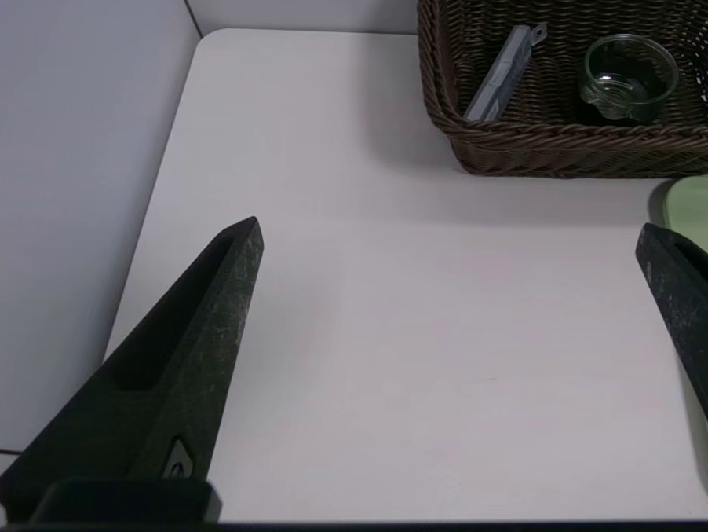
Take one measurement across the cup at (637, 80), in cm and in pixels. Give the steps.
Real span ≈ 7.6 cm
Opposite edges: (583, 68), (674, 88)
Span in pixels = √((674 − 583)² + (88 − 68)²) = 93 px
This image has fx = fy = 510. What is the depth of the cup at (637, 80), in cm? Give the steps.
Depth = focal length × real span ÷ span in pixels = 510 × 7.6 ÷ 93 = 41.7 cm
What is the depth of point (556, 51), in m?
0.48
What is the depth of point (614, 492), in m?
0.33
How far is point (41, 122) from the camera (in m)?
0.30
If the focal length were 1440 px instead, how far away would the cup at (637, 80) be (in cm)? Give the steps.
Depth = focal length × real span ÷ span in pixels = 1440 × 7.6 ÷ 93 = 117.7 cm
